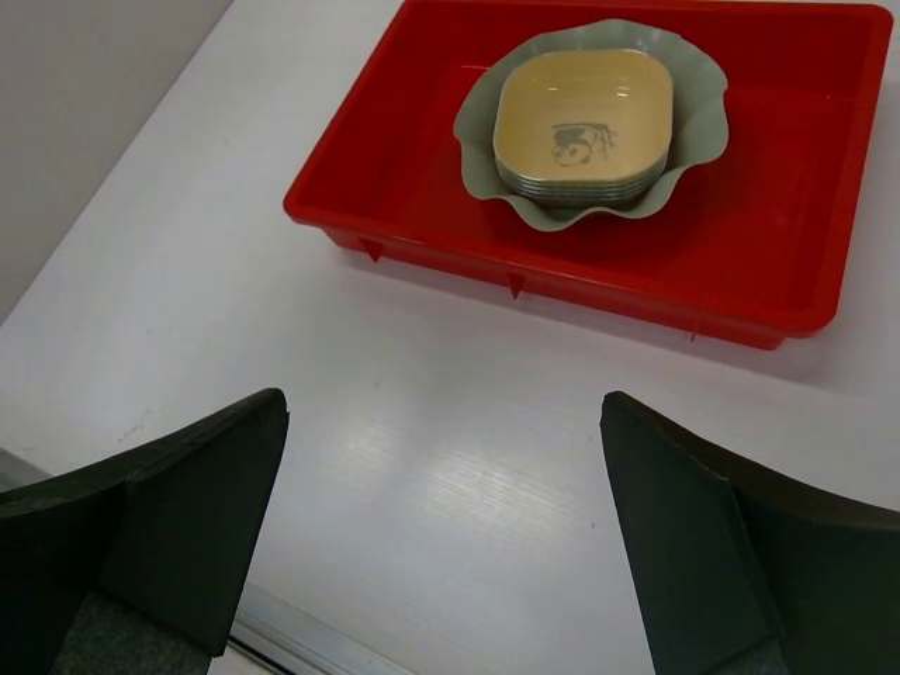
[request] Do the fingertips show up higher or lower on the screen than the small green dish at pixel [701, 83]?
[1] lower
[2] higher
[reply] [1] lower
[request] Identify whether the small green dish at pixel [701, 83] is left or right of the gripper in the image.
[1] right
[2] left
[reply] [1] right
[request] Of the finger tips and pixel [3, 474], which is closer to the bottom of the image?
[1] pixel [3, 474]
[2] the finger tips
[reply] [1] pixel [3, 474]
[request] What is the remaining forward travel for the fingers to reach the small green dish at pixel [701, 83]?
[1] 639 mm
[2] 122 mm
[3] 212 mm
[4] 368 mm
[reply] [4] 368 mm
